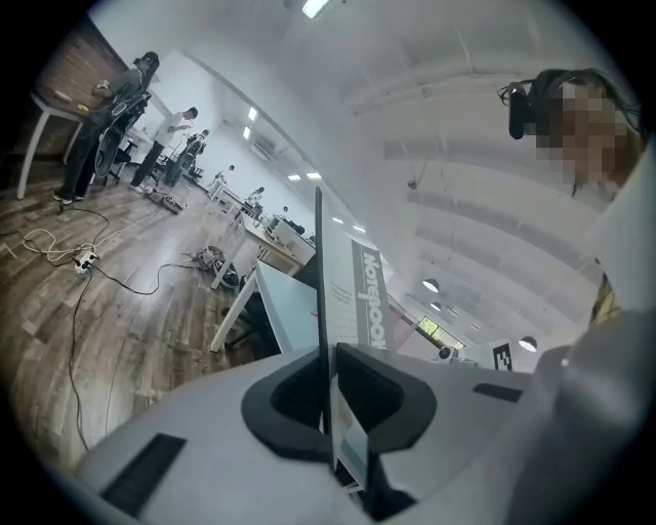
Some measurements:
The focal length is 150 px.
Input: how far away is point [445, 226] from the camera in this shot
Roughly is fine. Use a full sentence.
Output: Along the camera's viewing axis, point [445, 226] is 134 in out.
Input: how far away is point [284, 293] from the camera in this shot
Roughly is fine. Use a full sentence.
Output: Along the camera's viewing axis, point [284, 293] is 27 in out.
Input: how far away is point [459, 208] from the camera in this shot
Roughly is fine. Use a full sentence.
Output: Along the camera's viewing axis, point [459, 208] is 107 in out.
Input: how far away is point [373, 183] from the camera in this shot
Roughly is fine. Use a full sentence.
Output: Along the camera's viewing axis, point [373, 183] is 126 in out.
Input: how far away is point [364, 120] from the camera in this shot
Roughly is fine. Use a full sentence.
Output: Along the camera's viewing axis, point [364, 120] is 92 in out.
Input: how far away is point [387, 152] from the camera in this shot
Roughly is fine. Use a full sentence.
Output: Along the camera's viewing axis, point [387, 152] is 110 in out.
